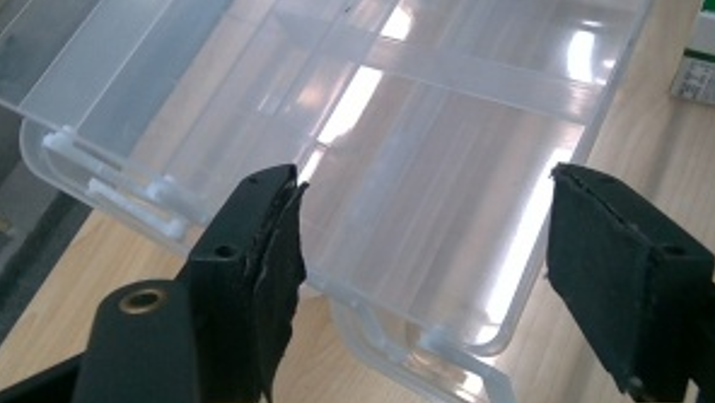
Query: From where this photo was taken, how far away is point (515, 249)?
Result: 30.8 centimeters
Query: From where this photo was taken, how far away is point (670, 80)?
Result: 31.9 centimeters
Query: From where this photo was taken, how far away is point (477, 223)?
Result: 32.1 centimeters
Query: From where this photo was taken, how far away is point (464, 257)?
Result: 31.7 centimeters
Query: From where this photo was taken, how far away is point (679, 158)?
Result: 30.0 centimeters
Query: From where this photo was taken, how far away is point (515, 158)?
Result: 32.7 centimeters
